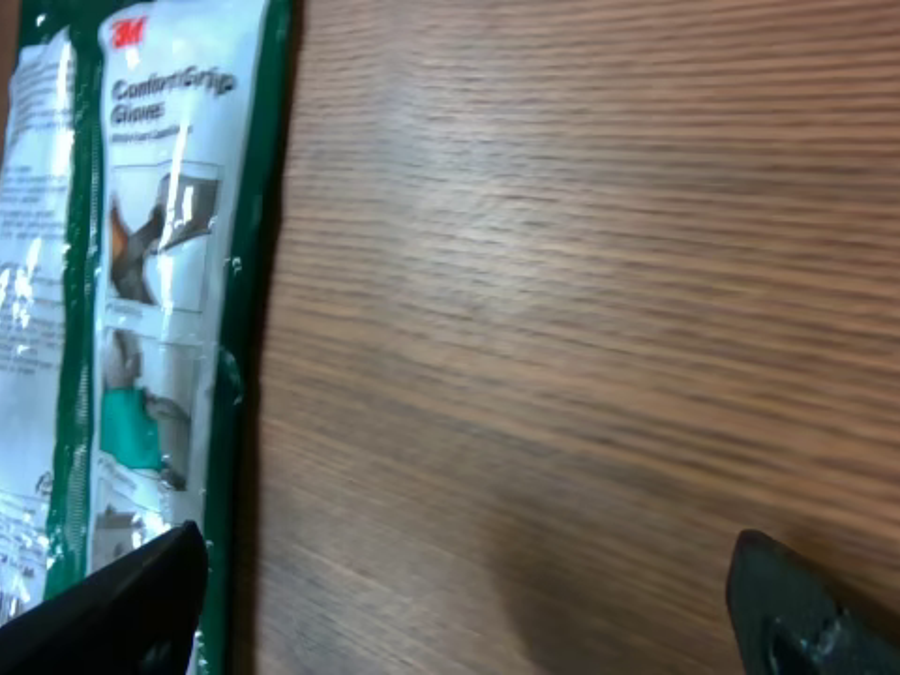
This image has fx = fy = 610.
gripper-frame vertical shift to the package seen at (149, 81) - 6.6 centimetres up
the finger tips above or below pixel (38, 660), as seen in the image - above
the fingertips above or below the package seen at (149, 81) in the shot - below
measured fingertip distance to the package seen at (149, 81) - 15.5 centimetres
